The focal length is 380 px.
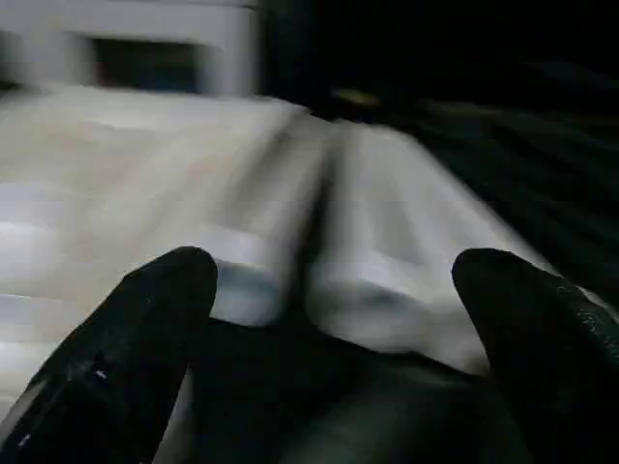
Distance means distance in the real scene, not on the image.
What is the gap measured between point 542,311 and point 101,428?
7.7 cm

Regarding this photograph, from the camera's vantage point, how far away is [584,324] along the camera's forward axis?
0.210 feet

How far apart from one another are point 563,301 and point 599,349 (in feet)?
0.034

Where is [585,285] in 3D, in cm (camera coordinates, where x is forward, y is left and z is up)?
(28.5, -20.5, -3.7)

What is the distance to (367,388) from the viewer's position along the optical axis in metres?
0.197

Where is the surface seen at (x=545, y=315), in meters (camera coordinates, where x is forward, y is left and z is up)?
(0.071, -0.043, -0.015)

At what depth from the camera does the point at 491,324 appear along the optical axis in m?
0.084

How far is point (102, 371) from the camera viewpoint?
0.057 metres

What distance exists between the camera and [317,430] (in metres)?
0.175

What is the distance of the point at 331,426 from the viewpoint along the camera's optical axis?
17.7 centimetres

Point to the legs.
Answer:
[386,251]

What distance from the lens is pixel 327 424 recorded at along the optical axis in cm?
17.8

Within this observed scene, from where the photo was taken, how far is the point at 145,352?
0.066 meters

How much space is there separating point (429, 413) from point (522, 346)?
0.434 feet
